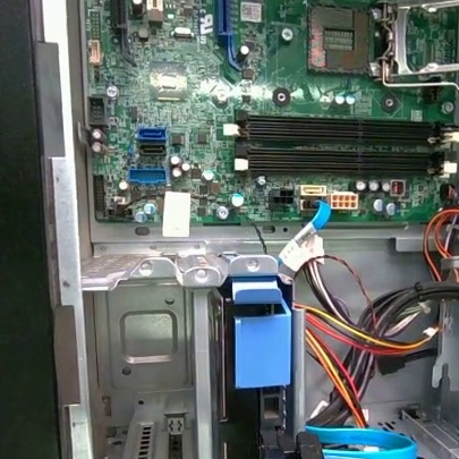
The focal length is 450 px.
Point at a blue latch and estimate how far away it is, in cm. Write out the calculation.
Location: (264, 340)
Edges: (261, 280), (264, 386)
Span in the image = √((264 − 261)² + (386 − 280)²) = 106 px
Physical span ≈ 3.9 cm
Distance from the camera = focal length × physical span / span in the image = 450 × 3.9 / 106 = 16.6 cm
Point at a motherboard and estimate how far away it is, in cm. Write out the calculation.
Location: (252, 107)
Edges: (87, 112), (452, 112)
Span in the image = 452 − 87 = 365 px
Physical span ≈ 24.1 cm
Distance from the camera = focal length × physical span / span in the image = 450 × 24.1 / 365 = 29.7 cm
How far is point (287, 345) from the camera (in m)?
0.163
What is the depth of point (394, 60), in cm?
29.2
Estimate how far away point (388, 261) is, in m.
0.328
